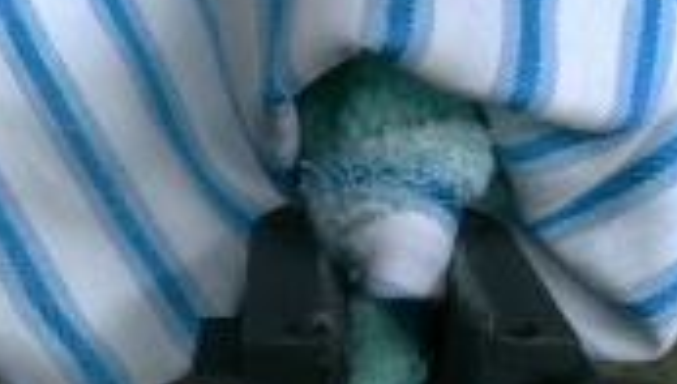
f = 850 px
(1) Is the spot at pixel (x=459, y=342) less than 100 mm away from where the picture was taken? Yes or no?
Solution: yes
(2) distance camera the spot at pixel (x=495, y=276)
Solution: 88 mm, roughly.
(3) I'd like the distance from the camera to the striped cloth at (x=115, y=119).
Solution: It's roughly 98 mm from the lens.
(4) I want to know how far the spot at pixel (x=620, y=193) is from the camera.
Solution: Around 91 mm.
